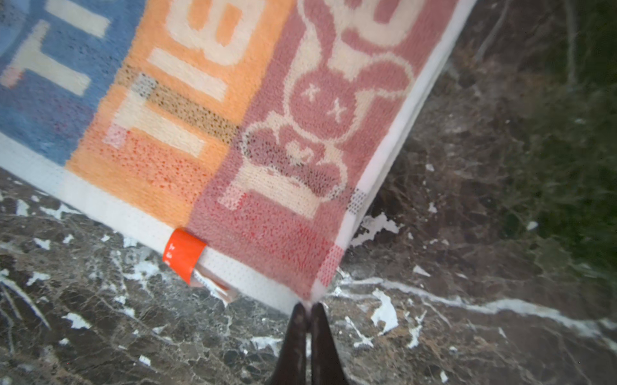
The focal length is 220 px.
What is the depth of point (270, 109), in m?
0.102
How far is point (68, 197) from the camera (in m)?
0.113
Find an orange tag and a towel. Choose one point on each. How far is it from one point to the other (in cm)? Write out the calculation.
Orange tag: pixel (185, 247), depth: about 10.4 cm
Towel: pixel (221, 119), depth: about 10.3 cm
Difference in the image plane: about 6.0 cm
Depth difference = 10.4 - 10.3 = 0.1 cm
Straight-line distance = sqrt(difference in the image plane^2 + depth difference^2) = sqrt(6.0^2 + 0.1^2) = 6.0 cm
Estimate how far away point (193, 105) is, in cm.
10.4
